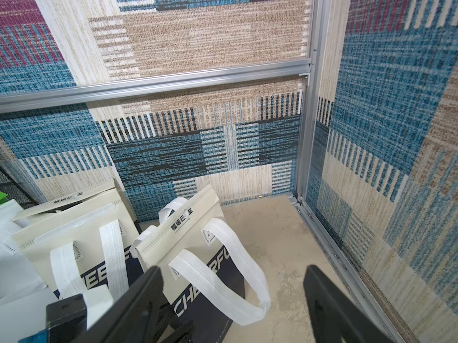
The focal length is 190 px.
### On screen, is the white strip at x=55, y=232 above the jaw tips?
Yes.

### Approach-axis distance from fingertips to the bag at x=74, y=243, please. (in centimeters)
13.1 cm.

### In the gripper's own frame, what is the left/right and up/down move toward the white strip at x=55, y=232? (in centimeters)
23.6 cm left and 9.6 cm down.

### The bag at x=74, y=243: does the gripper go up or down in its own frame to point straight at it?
Down.

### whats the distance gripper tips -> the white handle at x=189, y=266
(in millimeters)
169 mm.

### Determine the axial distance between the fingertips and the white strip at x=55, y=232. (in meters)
0.129 m.

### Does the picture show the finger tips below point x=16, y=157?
Yes.

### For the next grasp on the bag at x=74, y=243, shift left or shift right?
Left.

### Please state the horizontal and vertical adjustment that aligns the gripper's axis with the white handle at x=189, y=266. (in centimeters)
5.6 cm left and 12.1 cm down.

